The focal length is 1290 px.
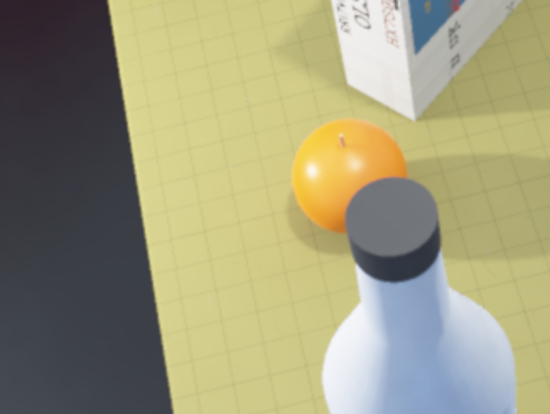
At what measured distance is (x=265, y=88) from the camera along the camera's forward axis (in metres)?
0.84

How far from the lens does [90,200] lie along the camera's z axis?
1.68 metres

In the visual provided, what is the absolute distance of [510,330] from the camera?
0.71m

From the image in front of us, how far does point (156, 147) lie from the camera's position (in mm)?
825

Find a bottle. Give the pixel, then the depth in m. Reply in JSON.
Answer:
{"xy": [424, 403], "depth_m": 0.468}
